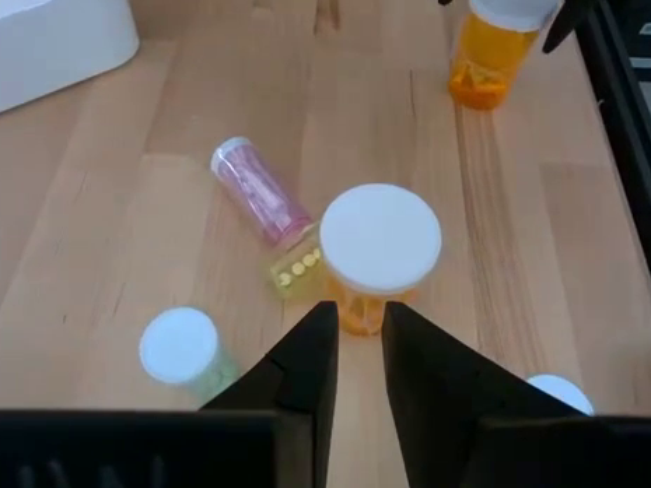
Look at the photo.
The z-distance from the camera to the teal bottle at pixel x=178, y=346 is 5.9 inches.
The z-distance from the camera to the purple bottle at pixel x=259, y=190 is 9.3 inches.
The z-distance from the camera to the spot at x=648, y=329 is 8.8 inches.
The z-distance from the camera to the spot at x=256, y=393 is 2.5 inches.
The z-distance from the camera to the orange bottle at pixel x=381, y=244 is 6.5 inches.
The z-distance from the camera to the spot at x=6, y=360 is 8.2 inches.
